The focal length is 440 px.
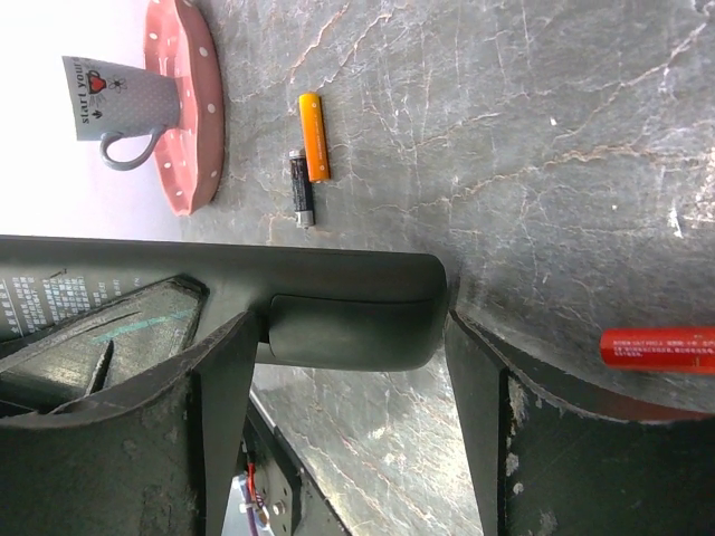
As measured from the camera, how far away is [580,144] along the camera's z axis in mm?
116

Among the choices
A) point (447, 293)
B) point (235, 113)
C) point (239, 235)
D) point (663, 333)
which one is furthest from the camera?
point (239, 235)

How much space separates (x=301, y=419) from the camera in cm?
30.8

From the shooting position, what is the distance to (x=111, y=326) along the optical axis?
0.148 m

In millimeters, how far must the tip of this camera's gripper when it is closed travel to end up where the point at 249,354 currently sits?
34

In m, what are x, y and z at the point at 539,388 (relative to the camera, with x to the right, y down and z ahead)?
(0.035, 0.023, 0.083)

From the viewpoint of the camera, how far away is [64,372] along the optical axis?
0.510 ft

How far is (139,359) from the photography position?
0.501ft

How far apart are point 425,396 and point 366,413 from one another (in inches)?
2.12

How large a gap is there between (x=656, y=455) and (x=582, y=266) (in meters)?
0.081

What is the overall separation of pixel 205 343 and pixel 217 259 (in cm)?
3.9

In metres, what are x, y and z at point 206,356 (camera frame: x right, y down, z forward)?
(-0.035, 0.021, 0.103)

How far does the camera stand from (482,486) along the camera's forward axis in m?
0.108

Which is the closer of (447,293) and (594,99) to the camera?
(594,99)

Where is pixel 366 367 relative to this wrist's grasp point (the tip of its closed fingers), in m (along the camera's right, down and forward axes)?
(0.006, 0.017, 0.004)

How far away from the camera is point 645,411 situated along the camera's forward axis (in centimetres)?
6.7

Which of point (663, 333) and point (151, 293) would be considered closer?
point (663, 333)

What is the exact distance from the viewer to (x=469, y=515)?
176mm

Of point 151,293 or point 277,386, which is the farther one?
point 277,386

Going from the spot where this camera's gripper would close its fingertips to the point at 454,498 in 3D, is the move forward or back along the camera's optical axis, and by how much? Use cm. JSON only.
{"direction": "forward", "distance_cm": 3.3}

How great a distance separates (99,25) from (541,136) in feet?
1.716

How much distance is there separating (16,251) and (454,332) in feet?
0.486

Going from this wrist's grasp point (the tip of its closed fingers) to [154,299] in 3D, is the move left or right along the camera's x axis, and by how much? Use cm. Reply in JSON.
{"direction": "left", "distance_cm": 6.4}

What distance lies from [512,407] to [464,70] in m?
0.109

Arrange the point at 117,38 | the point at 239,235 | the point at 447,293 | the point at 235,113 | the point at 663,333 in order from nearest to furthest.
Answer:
the point at 663,333, the point at 447,293, the point at 235,113, the point at 239,235, the point at 117,38

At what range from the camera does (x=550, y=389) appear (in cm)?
8.3

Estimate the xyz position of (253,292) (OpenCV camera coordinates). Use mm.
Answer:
(-34, 8, 144)
